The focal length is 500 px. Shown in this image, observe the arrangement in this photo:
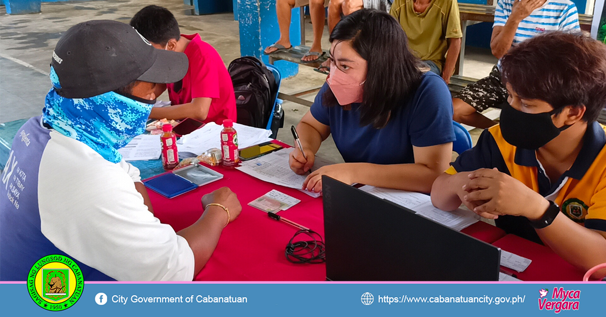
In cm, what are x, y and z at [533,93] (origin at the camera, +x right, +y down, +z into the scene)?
(64, -18, 140)

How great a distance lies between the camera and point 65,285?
123 centimetres

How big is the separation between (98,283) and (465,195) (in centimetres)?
105

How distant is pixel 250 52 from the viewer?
609cm

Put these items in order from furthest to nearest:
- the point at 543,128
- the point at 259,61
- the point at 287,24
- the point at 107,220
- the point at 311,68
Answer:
the point at 311,68
the point at 287,24
the point at 259,61
the point at 543,128
the point at 107,220

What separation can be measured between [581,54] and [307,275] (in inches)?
37.2

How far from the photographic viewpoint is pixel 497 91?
11.6 feet

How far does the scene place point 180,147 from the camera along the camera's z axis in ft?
7.40

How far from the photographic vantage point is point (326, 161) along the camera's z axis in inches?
83.0

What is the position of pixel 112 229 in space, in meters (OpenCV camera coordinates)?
(-0.44, 0.16, 1.15)

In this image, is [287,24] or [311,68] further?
[311,68]

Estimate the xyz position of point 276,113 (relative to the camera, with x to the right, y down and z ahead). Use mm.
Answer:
(-174, -302, 3355)

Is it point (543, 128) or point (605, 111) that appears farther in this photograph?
point (605, 111)

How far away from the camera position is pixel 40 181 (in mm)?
1167

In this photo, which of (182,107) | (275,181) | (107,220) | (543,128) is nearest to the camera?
(107,220)

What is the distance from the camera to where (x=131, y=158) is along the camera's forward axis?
2.17 m

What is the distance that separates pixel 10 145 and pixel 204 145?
42.7 inches

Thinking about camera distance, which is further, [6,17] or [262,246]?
[6,17]

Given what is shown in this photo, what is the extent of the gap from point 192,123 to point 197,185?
785 millimetres

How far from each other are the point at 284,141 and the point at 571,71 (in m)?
3.19

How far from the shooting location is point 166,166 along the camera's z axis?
2.09 m

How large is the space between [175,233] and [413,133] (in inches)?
38.4

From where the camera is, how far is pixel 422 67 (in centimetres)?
200
